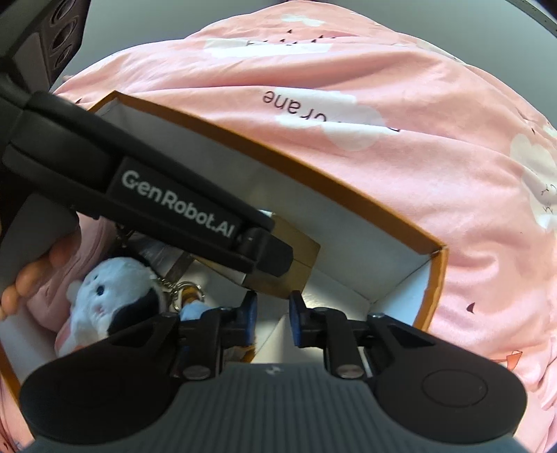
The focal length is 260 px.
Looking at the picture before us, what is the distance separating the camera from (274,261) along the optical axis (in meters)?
0.126

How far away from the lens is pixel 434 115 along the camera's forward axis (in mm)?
241

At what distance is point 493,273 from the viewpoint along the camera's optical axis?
0.184 metres

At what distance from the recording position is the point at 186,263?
21.6 centimetres

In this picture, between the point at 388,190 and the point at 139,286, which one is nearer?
the point at 139,286

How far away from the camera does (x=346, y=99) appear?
268 mm

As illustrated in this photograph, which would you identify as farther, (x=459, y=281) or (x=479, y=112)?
(x=479, y=112)

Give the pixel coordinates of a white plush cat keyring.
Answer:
(103, 296)

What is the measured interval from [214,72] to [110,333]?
1.070 ft

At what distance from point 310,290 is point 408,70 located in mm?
301

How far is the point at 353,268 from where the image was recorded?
18.4cm

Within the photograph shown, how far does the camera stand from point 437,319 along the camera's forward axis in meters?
0.187

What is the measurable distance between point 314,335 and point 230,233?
4.9 cm

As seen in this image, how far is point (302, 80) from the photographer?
291 mm

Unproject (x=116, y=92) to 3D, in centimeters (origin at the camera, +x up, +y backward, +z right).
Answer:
(13.5, -18.7, -14.9)

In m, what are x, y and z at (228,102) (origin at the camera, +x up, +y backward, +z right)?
(0.166, -0.297, -0.057)

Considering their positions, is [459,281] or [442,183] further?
[442,183]

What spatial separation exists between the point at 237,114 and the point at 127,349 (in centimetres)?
28.7
